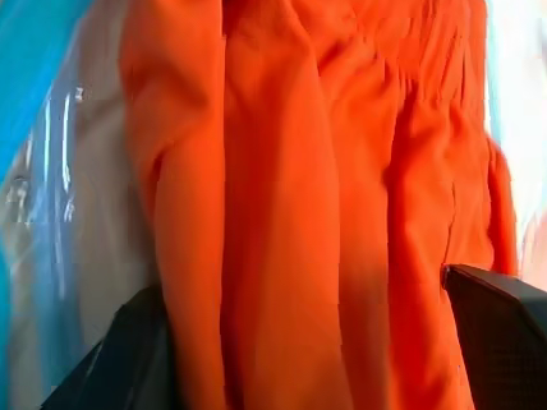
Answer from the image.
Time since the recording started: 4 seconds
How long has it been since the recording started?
It has been 4 seconds since the recording started.

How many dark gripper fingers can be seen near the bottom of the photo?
Two fingers

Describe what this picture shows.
A close-up of bright orange-red gathered fabric between dark gripper fingers, with shiny clear and blue material blurred at the left.

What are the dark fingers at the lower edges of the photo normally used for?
They are used for gripping and holding objects.

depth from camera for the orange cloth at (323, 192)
3.6 inches

